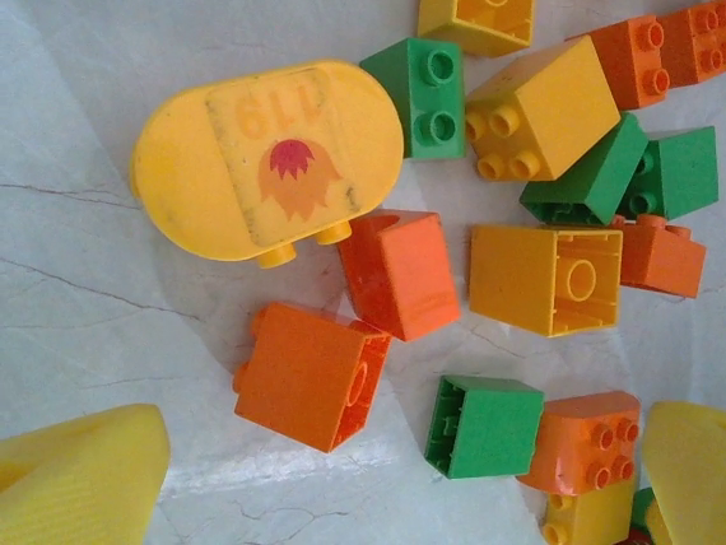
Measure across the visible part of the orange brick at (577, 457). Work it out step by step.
Physical size ~ 3.9 cm
Endpoints: (576, 495), (581, 396)
Size in pixels = sqrt((581 - 576)**2 + (495 - 396)**2) = 99 px
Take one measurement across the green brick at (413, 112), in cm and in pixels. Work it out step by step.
Physical size ~ 3.1 cm
Endpoints: (409, 38), (416, 158)
Size in pixels = sqrt((416 - 409)**2 + (158 - 38)**2) = 120 px
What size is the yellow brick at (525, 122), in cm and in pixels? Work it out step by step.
Physical size ~ 4.8 cm
Endpoints: (472, 142), (609, 91)
Size in pixels = sqrt((609 - 472)**2 + (142 - 91)**2) = 146 px
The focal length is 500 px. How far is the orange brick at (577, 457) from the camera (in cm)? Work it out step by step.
Depth = focal length * physical size / size in pixels = 500 * 3.9 / 99 = 19.7 cm
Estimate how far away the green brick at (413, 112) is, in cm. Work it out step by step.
Depth = focal length * physical size / size in pixels = 500 * 3.1 / 120 = 12.9 cm
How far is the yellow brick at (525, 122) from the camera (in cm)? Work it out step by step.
Depth = focal length * physical size / size in pixels = 500 * 4.8 / 146 = 16.4 cm
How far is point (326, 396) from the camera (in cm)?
12.7
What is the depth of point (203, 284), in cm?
13.7
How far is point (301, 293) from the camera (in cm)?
15.1
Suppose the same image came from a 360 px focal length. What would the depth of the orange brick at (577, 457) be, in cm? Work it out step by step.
Depth = focal length * physical size / size in pixels = 360 * 3.9 / 99 = 14.2 cm
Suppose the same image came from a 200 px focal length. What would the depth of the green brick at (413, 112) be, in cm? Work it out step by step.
Depth = focal length * physical size / size in pixels = 200 * 3.1 / 120 = 5.2 cm
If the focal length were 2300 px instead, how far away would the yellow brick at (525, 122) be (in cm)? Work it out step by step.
Depth = focal length * physical size / size in pixels = 2300 * 4.8 / 146 = 75.6 cm
